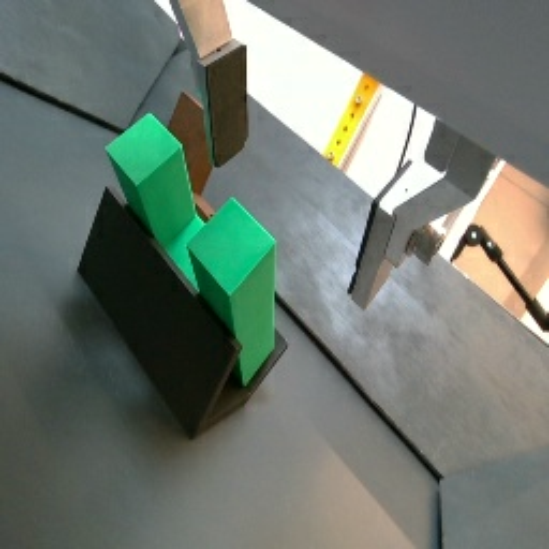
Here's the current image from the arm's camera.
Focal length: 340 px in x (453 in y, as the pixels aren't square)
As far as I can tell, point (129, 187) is 18 cm from the camera.
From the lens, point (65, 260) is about 22 cm away.
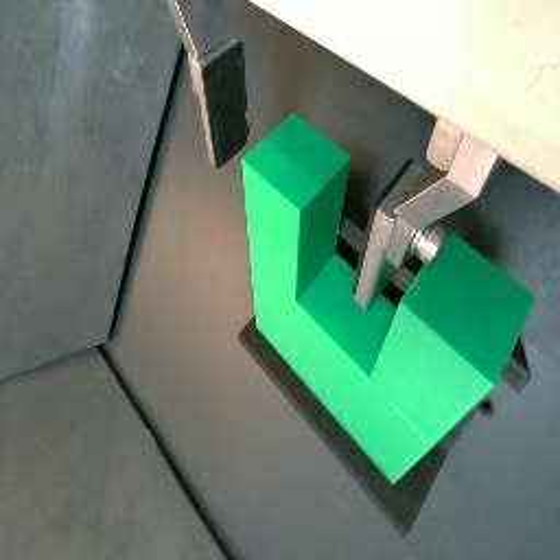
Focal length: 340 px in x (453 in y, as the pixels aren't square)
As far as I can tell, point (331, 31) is 8 cm from the camera.
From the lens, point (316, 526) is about 24 cm away.
